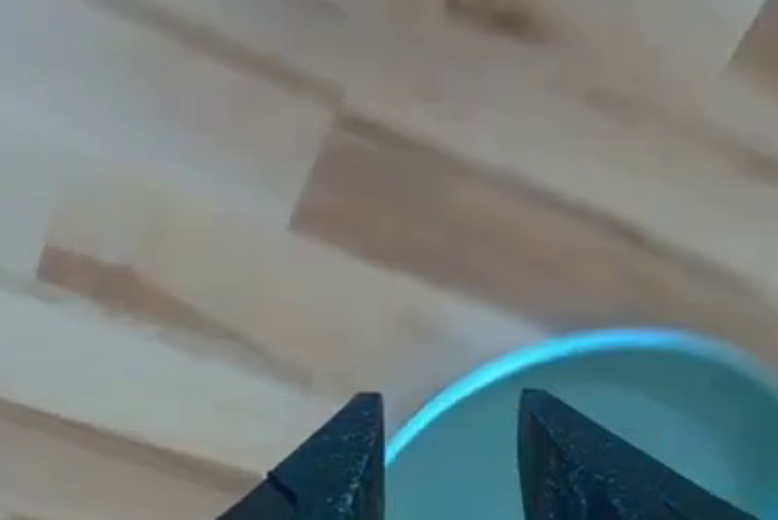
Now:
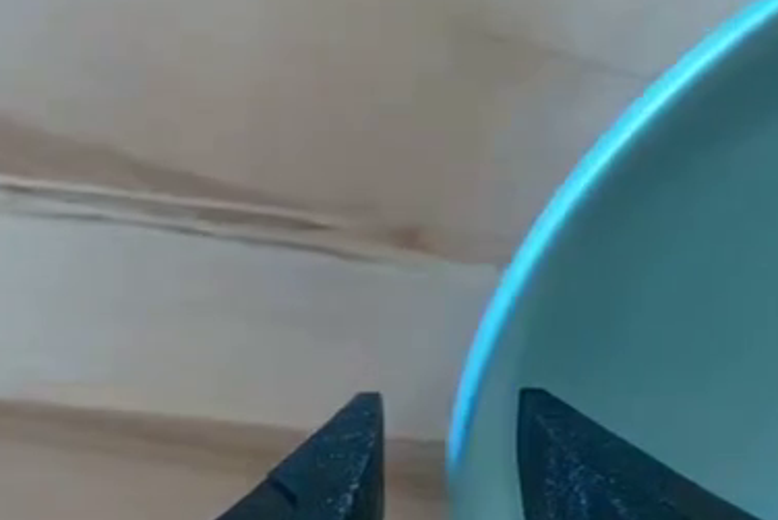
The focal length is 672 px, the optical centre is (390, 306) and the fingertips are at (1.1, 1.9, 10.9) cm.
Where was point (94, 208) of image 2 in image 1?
[205, 348]
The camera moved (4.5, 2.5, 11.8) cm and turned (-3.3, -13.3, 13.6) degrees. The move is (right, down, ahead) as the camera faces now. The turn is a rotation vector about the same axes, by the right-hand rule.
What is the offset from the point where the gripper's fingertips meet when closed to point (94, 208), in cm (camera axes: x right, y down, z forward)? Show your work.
Match in image 1: (205, 348)
Lens distortion: small
Corrected for the turn = (205, 348) rotated by (3.3, 13.3, -13.6) degrees = (374, 331)
Shift in x = 374 − 94 = 280 px
Pixels from centre = 374 − 390 = -16 px
Depth = (focal length × move right − pixels from centre × move ahead) ÷ shift = (672 × 4.5 − (-16) × 11.8) ÷ 280 = (3024 − (-188.8)) ÷ 280 = 3212.8 ÷ 280 = 11.5 cm
Right of the camera = (x − centre x) × depth ÷ focal length = (94 − 390) × 11.5 ÷ 672 = -5.1 cm
Down from the camera = (y − centre y) × depth ÷ focal length = (208 − 306) × 11.5 ÷ 672 = -1.7 cm
Offset = (right, down, depth) − fingertips = (-5.1, -1.7, 11.5) − (1.1, 1.9, 10.9) = (-6.2, -3.6, 0.6) cm
Is that point where the fingertips would close? no
